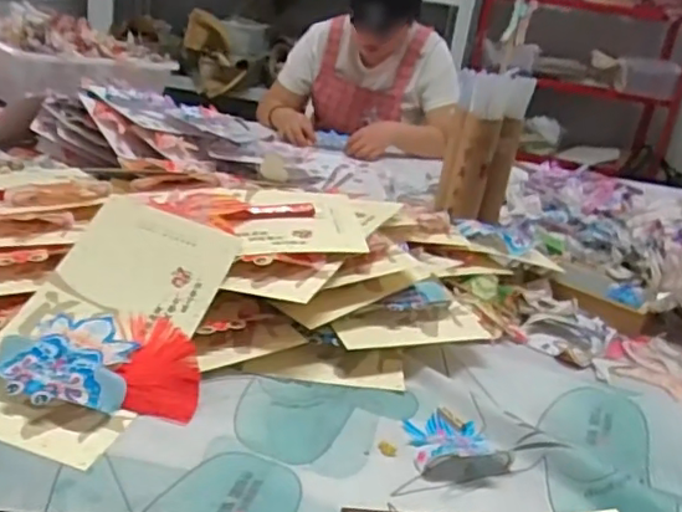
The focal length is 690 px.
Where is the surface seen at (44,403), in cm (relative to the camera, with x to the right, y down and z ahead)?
(-26.2, 13.0, 59.3)

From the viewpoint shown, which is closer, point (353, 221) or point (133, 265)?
point (133, 265)

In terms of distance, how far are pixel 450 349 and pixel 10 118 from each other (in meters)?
1.009

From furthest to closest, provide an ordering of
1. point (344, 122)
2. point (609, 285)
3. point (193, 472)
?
point (344, 122), point (609, 285), point (193, 472)

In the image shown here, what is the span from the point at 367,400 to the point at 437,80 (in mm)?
1388

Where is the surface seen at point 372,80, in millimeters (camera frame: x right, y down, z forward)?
(89, -507, 1990)

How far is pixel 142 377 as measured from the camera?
650mm

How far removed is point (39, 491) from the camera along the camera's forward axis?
0.515 meters

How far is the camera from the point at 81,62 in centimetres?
163.5

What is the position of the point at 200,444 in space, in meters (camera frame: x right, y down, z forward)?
(-0.125, 0.167, 0.604)

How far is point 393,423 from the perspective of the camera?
26.87 inches

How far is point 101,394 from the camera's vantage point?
2.026 feet

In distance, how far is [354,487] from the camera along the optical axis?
1.913ft

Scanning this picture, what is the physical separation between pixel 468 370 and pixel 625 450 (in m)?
0.175

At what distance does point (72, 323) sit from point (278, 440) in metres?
0.243

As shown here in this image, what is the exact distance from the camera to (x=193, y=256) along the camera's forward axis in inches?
30.25

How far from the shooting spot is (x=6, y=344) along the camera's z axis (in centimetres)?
65.4

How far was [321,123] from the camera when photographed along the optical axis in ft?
6.745

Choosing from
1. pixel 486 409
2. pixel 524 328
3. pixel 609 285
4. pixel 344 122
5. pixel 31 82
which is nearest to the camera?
pixel 486 409

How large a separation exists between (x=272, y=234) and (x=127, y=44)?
1304 millimetres

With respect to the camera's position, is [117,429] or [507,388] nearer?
[117,429]

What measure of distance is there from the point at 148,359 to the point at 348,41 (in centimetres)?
150.1

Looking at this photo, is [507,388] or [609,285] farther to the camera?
[609,285]
